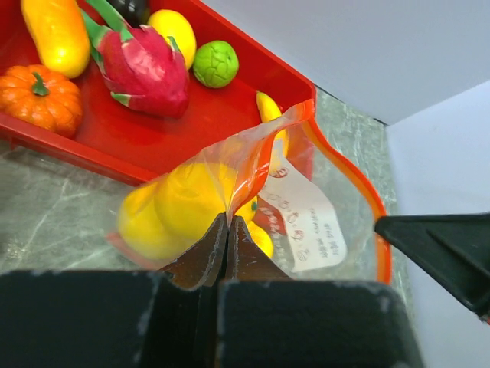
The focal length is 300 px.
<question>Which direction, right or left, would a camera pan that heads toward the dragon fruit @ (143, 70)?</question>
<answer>Left</answer>
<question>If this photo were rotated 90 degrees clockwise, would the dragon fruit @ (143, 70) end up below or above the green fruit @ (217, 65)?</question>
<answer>Above</answer>
